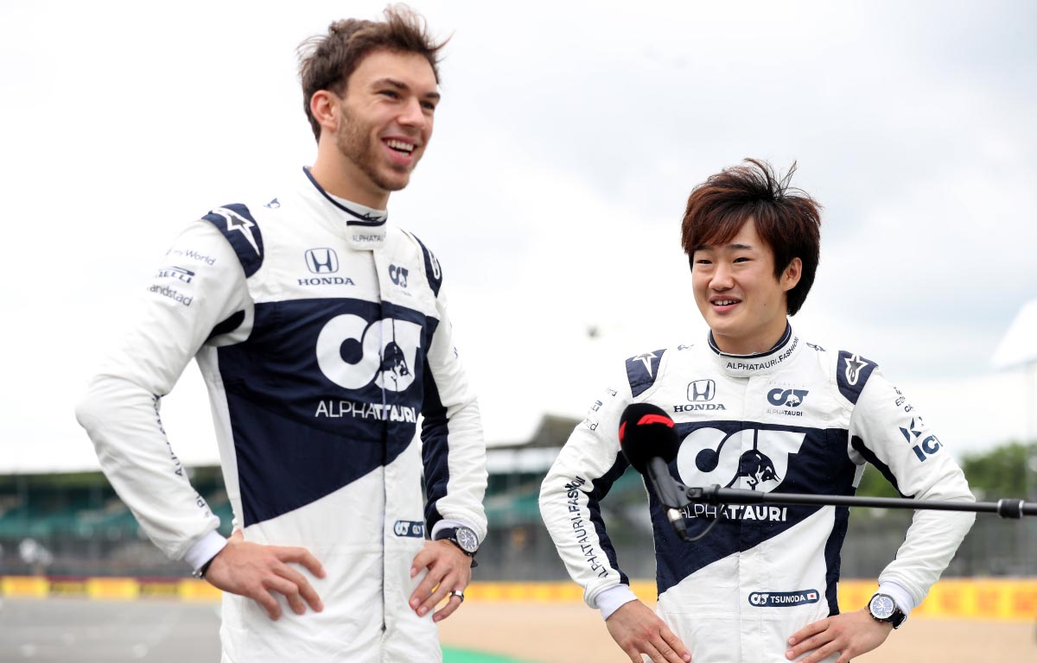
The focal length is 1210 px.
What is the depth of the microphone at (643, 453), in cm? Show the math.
Edge pixels: (663, 410), (680, 537)
Real span parallel to the image plane ≈ 28.9 cm
Span in pixels = √((680 − 663)² + (537 − 410)²) = 128 px
Depth = focal length × real span ÷ span in pixels = 1210 × 28.9 ÷ 128 = 273.2 cm
